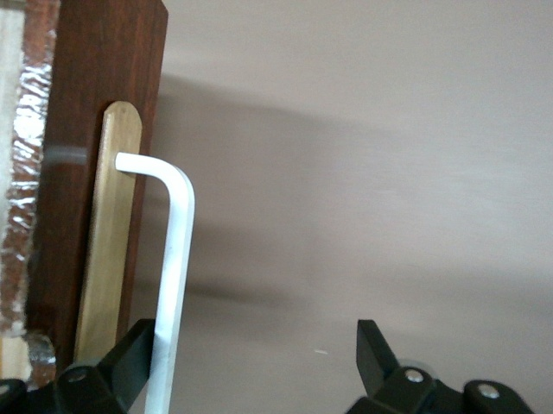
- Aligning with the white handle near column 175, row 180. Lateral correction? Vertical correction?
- left 1.2 in and up 3.0 in
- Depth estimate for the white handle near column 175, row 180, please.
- 5.2 in
